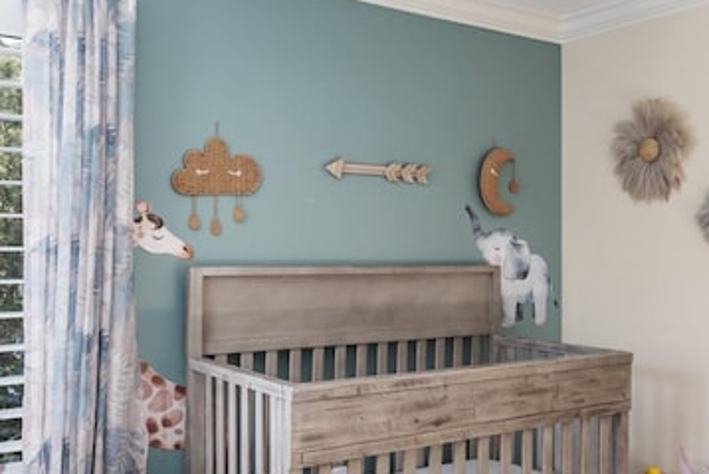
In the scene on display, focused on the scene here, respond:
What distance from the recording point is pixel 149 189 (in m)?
2.92

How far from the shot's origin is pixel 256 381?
7.95 ft

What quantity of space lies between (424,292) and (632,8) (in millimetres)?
1552

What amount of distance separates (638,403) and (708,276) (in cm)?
68

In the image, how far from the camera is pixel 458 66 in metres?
3.65

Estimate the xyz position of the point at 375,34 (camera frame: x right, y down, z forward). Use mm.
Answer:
(89, -830, 3408)

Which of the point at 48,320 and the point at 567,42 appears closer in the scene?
the point at 48,320

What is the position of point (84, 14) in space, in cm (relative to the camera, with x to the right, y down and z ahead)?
(-82, -68, 265)

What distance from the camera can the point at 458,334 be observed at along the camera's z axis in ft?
11.6

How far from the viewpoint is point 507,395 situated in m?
2.66

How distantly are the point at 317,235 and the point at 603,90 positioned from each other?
154 centimetres

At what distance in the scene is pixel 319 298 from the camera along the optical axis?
10.5ft

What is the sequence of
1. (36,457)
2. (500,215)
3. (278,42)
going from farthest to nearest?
(500,215), (278,42), (36,457)

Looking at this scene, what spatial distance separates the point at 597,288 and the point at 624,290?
0.17 m

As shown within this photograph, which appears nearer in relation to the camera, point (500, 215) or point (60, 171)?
point (60, 171)

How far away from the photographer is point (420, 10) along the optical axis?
3521 mm

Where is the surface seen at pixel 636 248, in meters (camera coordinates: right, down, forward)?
(1.26, 0.05, 3.59)

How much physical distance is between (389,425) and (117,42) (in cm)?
147

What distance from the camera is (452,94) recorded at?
3.64m

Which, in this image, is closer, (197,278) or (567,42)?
(197,278)

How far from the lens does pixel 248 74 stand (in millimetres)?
3103

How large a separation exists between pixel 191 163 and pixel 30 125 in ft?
1.81

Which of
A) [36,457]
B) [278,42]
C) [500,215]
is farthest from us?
[500,215]
